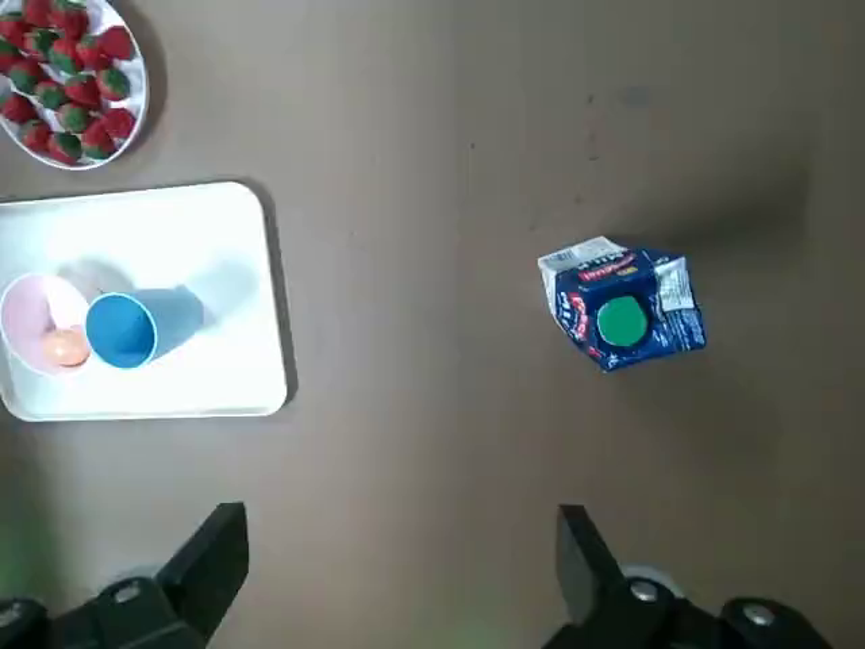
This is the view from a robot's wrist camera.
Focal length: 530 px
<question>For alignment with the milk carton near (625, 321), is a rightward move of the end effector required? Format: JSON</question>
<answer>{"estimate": true}</answer>
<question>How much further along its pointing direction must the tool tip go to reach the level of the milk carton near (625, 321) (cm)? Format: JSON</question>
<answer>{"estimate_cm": 21.4}</answer>
